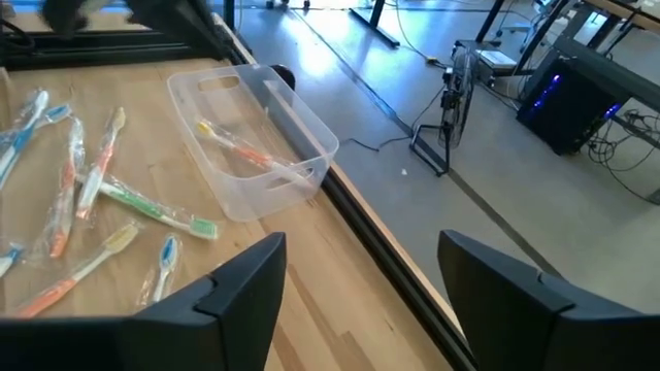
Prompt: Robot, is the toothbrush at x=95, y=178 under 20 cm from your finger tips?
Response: no

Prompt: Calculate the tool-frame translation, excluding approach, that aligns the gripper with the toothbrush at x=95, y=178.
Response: 27.3 cm left, then 6.4 cm down

